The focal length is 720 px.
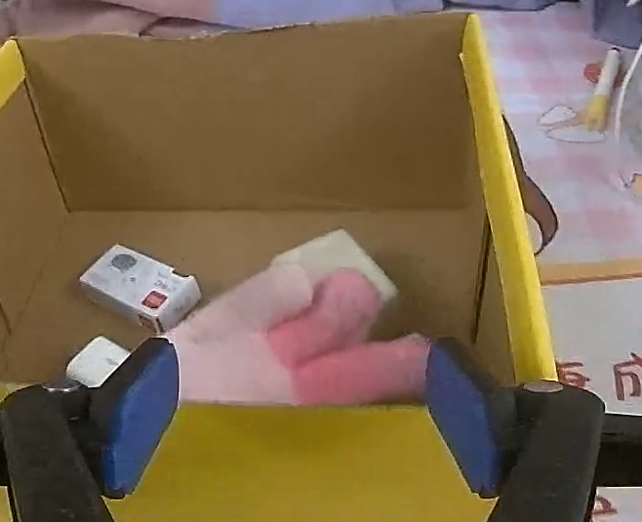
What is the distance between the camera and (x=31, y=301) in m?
0.37

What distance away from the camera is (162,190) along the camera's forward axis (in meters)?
0.40

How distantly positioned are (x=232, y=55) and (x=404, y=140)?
9.6cm

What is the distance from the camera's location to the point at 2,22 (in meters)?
0.58

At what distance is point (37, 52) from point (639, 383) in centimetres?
33.4

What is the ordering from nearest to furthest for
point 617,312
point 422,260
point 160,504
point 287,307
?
point 160,504
point 287,307
point 617,312
point 422,260

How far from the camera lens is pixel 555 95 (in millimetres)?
487

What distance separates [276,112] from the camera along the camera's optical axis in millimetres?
361

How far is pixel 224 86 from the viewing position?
13.88 inches

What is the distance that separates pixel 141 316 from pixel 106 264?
0.04 meters

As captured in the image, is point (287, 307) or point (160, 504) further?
point (287, 307)

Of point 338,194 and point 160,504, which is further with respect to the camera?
point 338,194

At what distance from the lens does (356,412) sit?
17.2cm

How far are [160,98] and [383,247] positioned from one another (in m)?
0.14

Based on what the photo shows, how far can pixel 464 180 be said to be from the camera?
1.239ft

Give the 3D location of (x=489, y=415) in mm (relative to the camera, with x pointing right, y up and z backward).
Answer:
(23, -21, -97)

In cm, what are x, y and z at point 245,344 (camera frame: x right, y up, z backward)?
(-2.7, -3.0, -25.9)

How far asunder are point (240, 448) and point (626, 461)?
121 mm

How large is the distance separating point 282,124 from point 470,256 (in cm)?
11.6

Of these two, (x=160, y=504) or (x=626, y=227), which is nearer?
(x=160, y=504)

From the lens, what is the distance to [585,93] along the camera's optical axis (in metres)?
0.49

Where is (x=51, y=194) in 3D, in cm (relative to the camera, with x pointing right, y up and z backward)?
(-15.4, 3.6, -39.7)

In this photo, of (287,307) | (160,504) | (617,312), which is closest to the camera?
(160,504)
